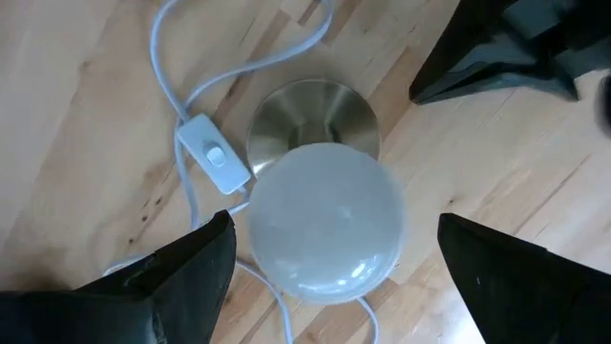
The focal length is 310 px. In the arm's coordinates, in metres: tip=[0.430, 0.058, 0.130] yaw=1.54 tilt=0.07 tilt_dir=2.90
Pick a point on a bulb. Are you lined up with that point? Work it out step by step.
Bulb: at (325, 225)
Going straight down, the gripper lands at: (338, 225)
Offset right in the picture: about -0.006 m
Offset up in the picture: about 0.005 m
Picture right, in the arm's axes = (cos(yaw), sin(yaw)) = (cos(1.54), sin(1.54)) = (0.031, 1.000)
Picture up, in the arm's axes = (-sin(yaw), cos(yaw)) = (-1.000, 0.031)
Move = offset right * picture right + offset up * picture up = -0.006 * (0.031, 1.000) + 0.005 * (-1.000, 0.031) = (-0.005, -0.006) m
Target = tip + move = (0.430, 0.058) + (-0.005, -0.006) = (0.425, 0.052) m
Distance to move = sqrt((-0.005)^2 + (-0.006)^2) = 0.008 m
Lined up (within 0.02 m)? 0.008 < 0.02, so yes
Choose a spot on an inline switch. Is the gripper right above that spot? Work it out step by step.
Inline switch: at (219, 157)
Going straight down, the gripper lands at: (338, 225)
Offset right in the picture: about -0.074 m
Offset up in the picture: about -0.004 m
Picture right, in the arm's axes = (cos(yaw), sin(yaw)) = (cos(1.54), sin(1.54)) = (0.031, 1.000)
Picture up, in the arm's axes = (-sin(yaw), cos(yaw)) = (-1.000, 0.031)
Move = offset right * picture right + offset up * picture up = -0.074 * (0.031, 1.000) + (-0.004) * (-1.000, 0.031) = (0.002, -0.074) m
Target = tip + move = (0.430, 0.058) + (0.002, -0.074) = (0.432, -0.016) m
Distance to move = sqrt(0.002^2 + (-0.074)^2) = 0.074 m
Lined up (within 0.02 m)? 0.074 >= 0.02, so no
